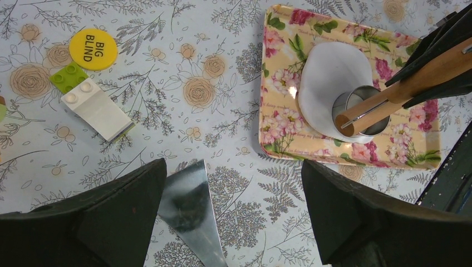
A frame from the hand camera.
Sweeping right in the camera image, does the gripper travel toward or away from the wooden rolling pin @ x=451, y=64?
toward

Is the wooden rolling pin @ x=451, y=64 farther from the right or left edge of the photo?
left

